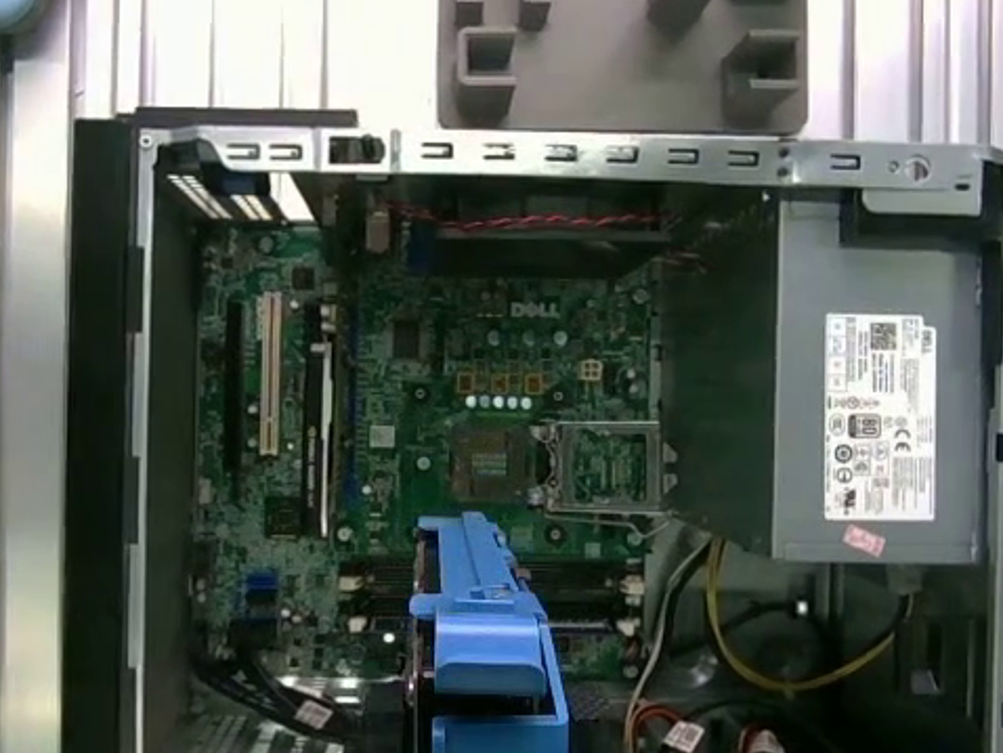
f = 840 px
[INFO] the white sticker at (880, 445) distance from lens: 31.2 centimeters
[INFO] the white sticker at (880, 445) estimated length: 7.7 centimeters
[INFO] the white sticker at (880, 445) width: 4.3 centimeters
